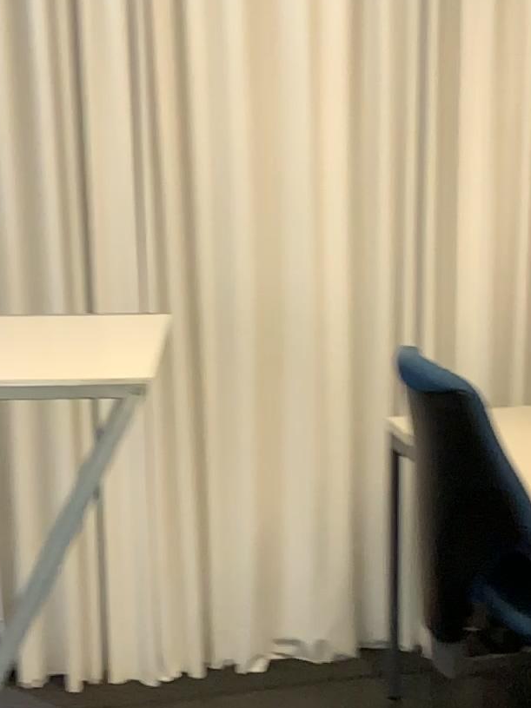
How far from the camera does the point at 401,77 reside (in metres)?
3.39

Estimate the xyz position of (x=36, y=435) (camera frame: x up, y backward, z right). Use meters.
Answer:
(-0.21, -3.49, -0.58)

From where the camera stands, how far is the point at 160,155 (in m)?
3.33

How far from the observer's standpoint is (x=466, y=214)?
350 centimetres

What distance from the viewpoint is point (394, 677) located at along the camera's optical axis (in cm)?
347

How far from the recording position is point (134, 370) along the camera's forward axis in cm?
226

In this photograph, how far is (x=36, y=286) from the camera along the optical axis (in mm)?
3387

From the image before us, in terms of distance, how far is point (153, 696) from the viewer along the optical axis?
352cm

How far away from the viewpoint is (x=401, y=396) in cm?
258

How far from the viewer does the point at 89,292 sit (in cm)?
339

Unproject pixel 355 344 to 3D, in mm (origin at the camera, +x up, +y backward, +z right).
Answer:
(23, -3521, 229)

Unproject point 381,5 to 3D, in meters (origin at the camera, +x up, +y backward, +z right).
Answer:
(0.83, -3.35, 0.28)
